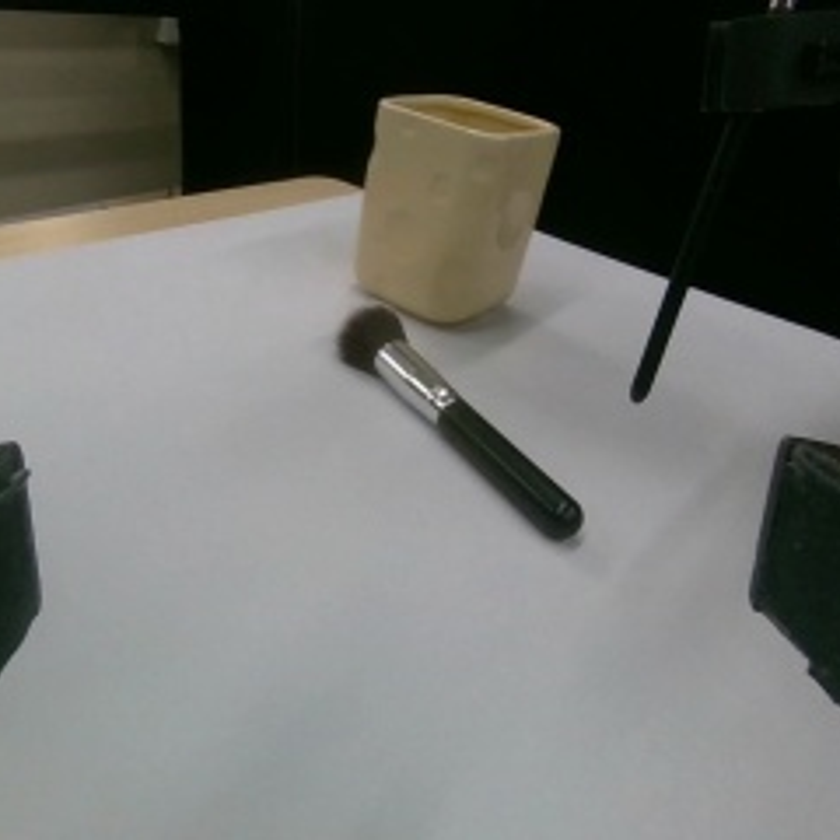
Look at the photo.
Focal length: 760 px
Input: If you read the image row by row starting at the top edge, which of the brush at pixel (376, 351) or the cup at pixel (463, 152) comes up first?
Output: the cup
Input: If a level laser beam moves upward across the image from its bottom, which of the brush at pixel (376, 351) or the cup at pixel (463, 152) does it cross first?
Output: the brush
